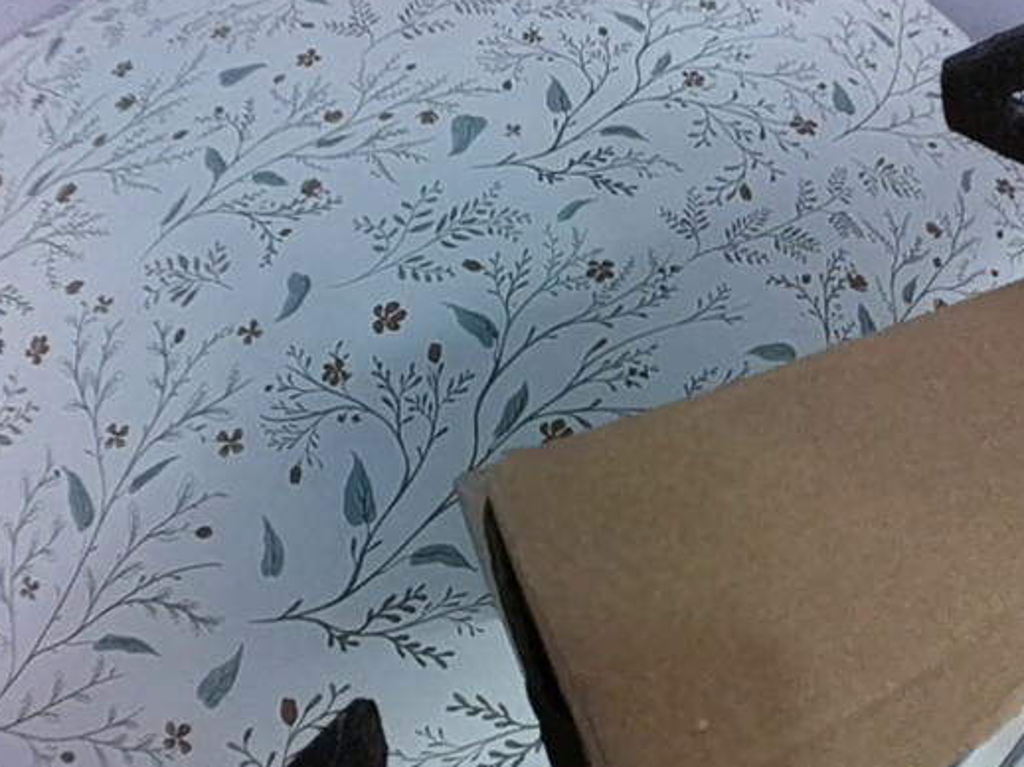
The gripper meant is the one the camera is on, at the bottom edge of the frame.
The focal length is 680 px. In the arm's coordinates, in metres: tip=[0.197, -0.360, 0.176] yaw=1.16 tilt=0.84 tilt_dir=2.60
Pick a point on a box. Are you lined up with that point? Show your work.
Box: at (783, 588)
Spot straight below the gripper: (584, 740)
Error right in the image ≈ 0.019 m
Error up in the image ≈ 0.020 m
Image right, in the arm's axes = (cos(yaw), sin(yaw)) = (cos(1.16), sin(1.16)) = (0.399, 0.917)
Image up, in the arm's axes = (-sin(yaw), cos(yaw)) = (-0.917, 0.399)
Move = error right × image right + error up × image up = 0.019 × (0.399, 0.917) + 0.020 × (-0.917, 0.399) = (-0.011, 0.025) m
Target = tip + move = (0.197, -0.360) + (-0.011, 0.025) = (0.186, -0.335) m
Distance to move = √((-0.011)² + 0.025²) = 0.027 m
Lined up (within 0.02 m)? 0.027 ≥ 0.02, so no
